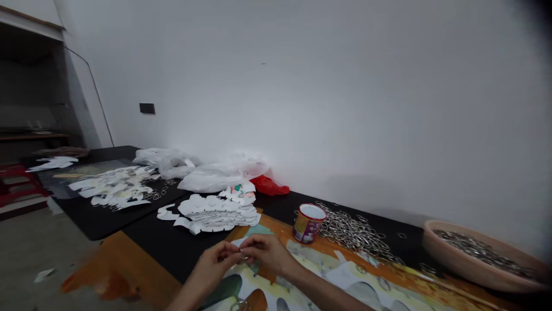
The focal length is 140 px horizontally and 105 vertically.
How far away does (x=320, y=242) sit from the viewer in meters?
0.457

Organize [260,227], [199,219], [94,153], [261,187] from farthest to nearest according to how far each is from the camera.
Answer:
[94,153] > [261,187] > [260,227] > [199,219]

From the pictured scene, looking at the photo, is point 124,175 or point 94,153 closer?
point 124,175

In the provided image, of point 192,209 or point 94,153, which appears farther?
point 94,153

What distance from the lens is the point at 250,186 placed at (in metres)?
0.593

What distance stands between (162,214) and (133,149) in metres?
1.494

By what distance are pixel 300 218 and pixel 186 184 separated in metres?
0.475

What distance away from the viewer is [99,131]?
1.046 m

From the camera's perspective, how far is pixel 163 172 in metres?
0.638

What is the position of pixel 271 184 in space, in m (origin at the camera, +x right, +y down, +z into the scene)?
(-0.026, 0.177, 0.639)

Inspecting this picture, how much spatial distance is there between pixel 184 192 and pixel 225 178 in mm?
207

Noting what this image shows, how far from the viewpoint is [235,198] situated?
518 mm

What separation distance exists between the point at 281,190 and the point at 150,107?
1147mm

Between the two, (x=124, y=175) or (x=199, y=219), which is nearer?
(x=199, y=219)

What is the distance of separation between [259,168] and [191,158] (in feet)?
1.671

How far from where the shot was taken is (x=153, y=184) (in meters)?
0.556

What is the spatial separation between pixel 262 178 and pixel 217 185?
0.206 meters

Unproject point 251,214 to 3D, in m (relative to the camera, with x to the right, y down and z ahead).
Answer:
(-0.088, 0.280, 0.481)

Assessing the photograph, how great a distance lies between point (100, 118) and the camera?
1.015 m

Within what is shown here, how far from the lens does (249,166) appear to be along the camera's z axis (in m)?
0.624

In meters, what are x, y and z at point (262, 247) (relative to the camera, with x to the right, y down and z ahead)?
(-0.035, 0.294, 0.331)

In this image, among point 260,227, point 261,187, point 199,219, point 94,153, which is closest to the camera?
point 199,219

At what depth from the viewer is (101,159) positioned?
1.096 meters
